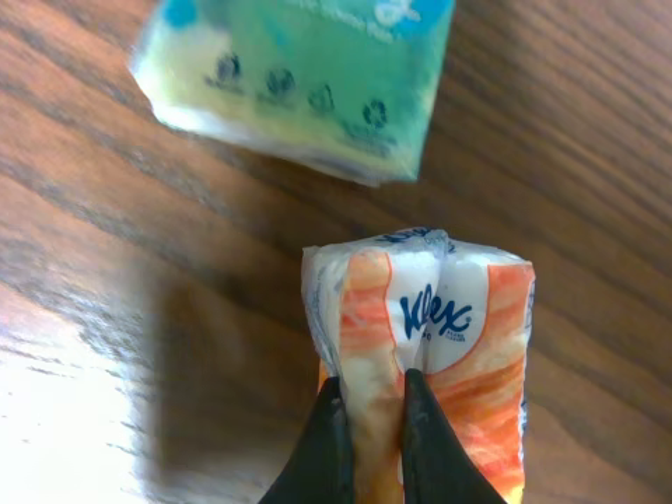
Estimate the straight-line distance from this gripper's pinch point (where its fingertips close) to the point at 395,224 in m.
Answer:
0.046

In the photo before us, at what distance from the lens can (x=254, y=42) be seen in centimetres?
7.3

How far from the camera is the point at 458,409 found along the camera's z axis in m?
0.089

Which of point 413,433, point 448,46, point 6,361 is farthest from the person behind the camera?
point 448,46

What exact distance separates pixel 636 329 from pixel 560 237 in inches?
1.57

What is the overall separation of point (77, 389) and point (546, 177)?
12.5 centimetres

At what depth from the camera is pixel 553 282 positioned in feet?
0.406

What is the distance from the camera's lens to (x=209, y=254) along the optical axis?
0.334ft

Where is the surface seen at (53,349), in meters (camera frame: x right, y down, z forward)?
(-0.057, 0.020, 0.095)

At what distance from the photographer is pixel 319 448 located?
2.57 inches

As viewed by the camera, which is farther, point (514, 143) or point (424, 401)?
point (514, 143)

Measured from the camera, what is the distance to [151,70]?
7.2cm

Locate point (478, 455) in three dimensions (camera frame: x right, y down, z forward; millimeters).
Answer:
(29, 41, 89)

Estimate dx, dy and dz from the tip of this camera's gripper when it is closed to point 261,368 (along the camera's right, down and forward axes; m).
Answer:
(-0.022, -0.008, 0.010)

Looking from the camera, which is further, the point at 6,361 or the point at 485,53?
the point at 485,53

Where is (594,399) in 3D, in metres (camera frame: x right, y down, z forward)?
(0.076, 0.043, 0.128)

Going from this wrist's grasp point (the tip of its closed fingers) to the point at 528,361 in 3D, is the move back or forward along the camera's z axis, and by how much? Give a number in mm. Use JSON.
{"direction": "forward", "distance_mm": 28}

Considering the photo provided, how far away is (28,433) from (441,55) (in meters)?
0.110

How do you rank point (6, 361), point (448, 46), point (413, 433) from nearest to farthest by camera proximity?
point (413, 433), point (6, 361), point (448, 46)

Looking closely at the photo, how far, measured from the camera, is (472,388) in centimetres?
8.9

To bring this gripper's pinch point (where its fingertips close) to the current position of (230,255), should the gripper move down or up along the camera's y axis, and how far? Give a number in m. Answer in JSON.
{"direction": "up", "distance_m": 0.034}

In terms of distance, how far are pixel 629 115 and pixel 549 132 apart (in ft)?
0.097

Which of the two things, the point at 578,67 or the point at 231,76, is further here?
the point at 578,67

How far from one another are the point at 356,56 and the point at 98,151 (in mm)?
57

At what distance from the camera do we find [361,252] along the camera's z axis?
0.083m

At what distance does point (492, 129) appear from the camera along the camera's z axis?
0.386 feet

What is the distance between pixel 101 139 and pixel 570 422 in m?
0.140
